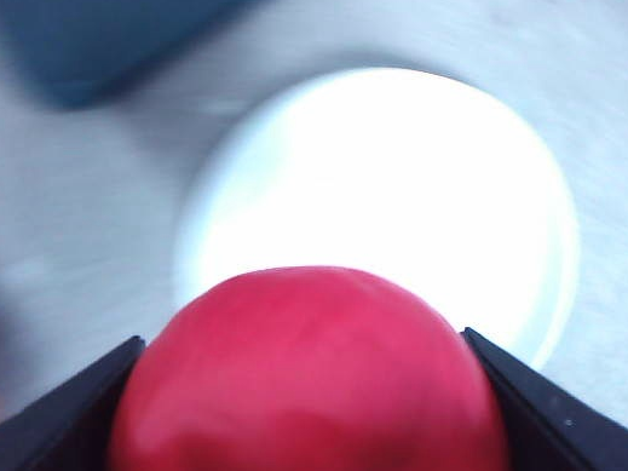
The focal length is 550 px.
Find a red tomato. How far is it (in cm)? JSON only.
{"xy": [301, 385], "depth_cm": 8.2}
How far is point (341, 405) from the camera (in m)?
0.081
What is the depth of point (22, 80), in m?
0.262
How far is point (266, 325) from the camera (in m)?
0.090
